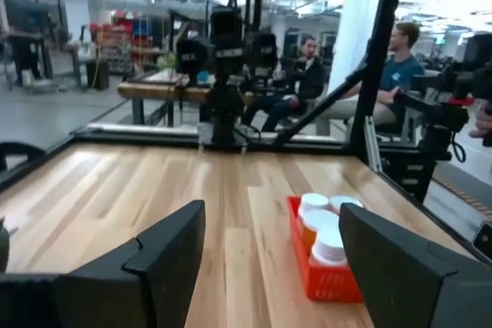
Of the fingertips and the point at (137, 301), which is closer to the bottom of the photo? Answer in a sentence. The point at (137, 301) is nearer the bottom of the photo than the fingertips.
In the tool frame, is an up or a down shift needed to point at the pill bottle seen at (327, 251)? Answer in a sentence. For pointing at the pill bottle seen at (327, 251), the required vertical shift in the gripper's frame is down.
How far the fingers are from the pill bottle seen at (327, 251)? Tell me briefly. About 22.4 centimetres.
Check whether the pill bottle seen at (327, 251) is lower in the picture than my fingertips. Yes.
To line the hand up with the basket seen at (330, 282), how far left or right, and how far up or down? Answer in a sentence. Shift 7.4 centimetres to the right and 16.6 centimetres down.
